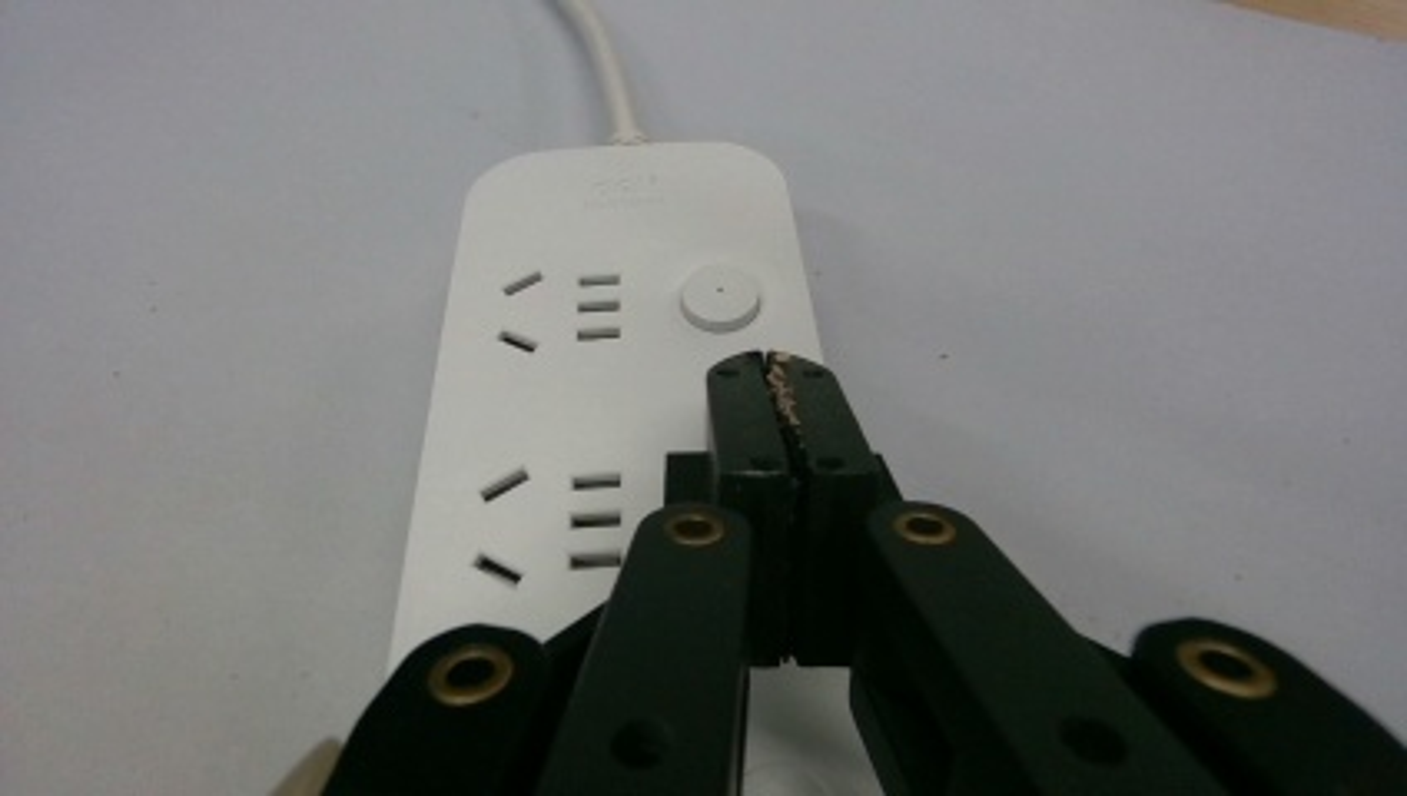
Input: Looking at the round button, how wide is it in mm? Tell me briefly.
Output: It measures about 13 millimetres.
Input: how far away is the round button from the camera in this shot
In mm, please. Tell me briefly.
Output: Maybe 127 millimetres.
